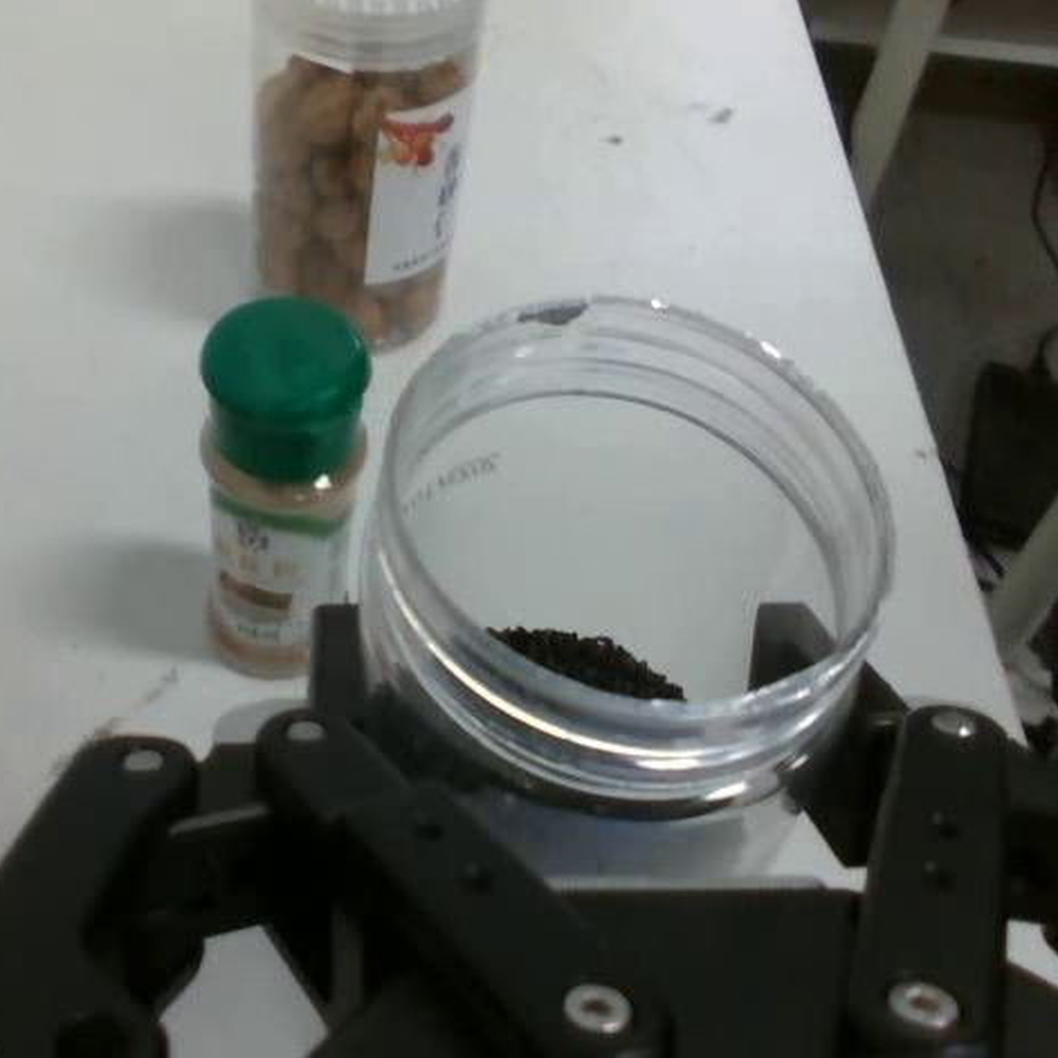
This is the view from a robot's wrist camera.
From what you can see, is the green-capped jar narrow enough to fit between fingers opened to 1cm? Return a boolean.
false
Horizontally speaking, does the green-capped jar need to move left or right to be in the middle of the image?
right
